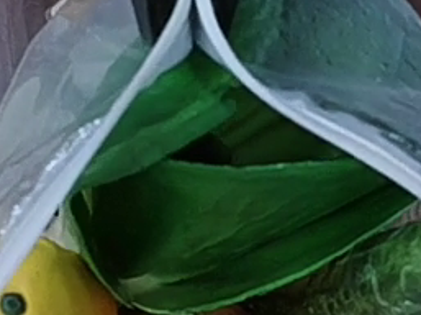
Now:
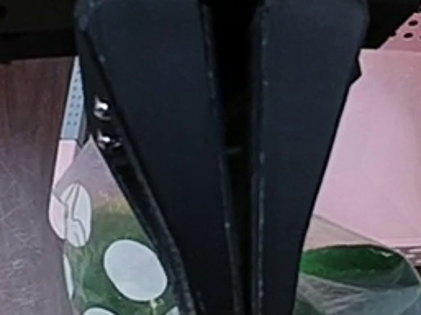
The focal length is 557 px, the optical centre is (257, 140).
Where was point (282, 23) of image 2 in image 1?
moved
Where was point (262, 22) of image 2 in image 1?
moved
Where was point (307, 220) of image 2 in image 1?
moved
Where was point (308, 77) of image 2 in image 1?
moved
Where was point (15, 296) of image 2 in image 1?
out of view
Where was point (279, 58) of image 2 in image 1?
moved
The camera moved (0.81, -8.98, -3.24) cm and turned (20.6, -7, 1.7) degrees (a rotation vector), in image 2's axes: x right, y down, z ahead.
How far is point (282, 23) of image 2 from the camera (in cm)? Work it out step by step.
Same point in image 1: it moved, so can't triangulate
Depth by eye: about 8.9 cm
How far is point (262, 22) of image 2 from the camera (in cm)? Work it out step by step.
Same point in image 1: it moved, so can't triangulate
Depth by eye: about 8.9 cm
